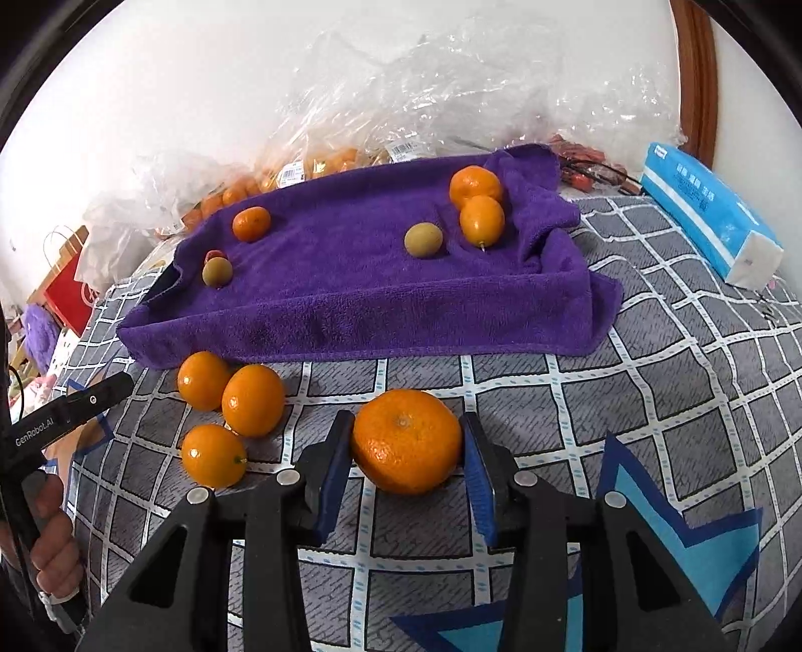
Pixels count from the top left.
> Tell me the width of the yellow-green fruit located at (424, 238) in the real world.
A) 2.5 cm B) 4.7 cm C) 8.7 cm
A
